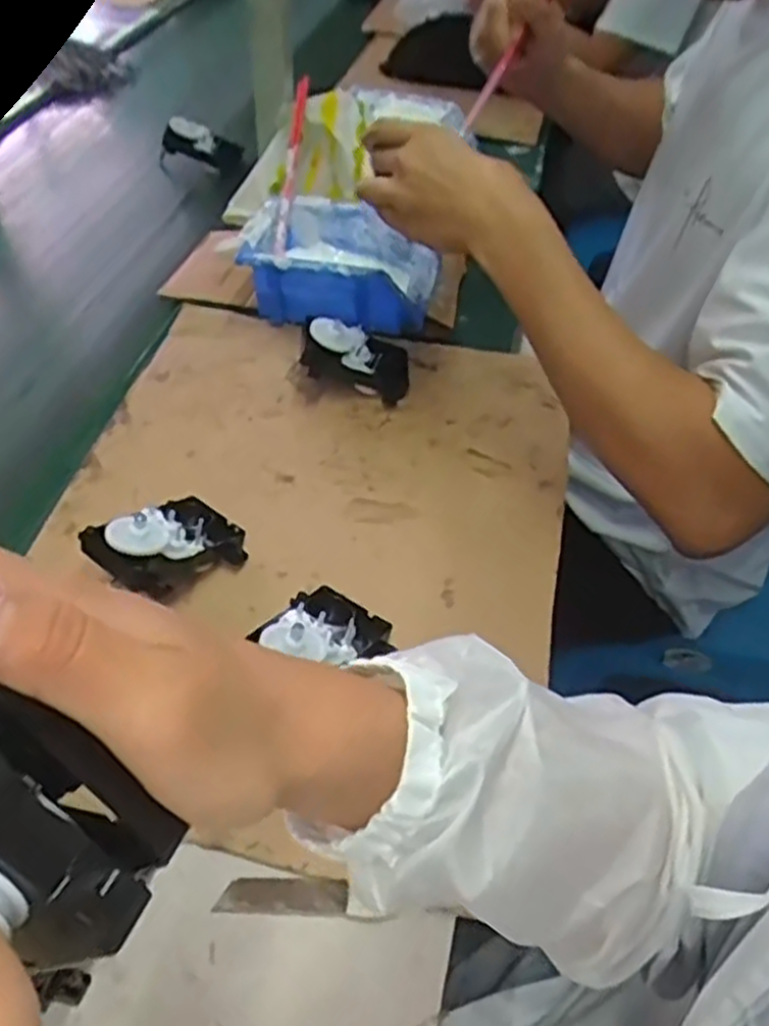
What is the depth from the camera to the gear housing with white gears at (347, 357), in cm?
73.4
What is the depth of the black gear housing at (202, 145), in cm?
114.0
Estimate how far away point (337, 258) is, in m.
0.790
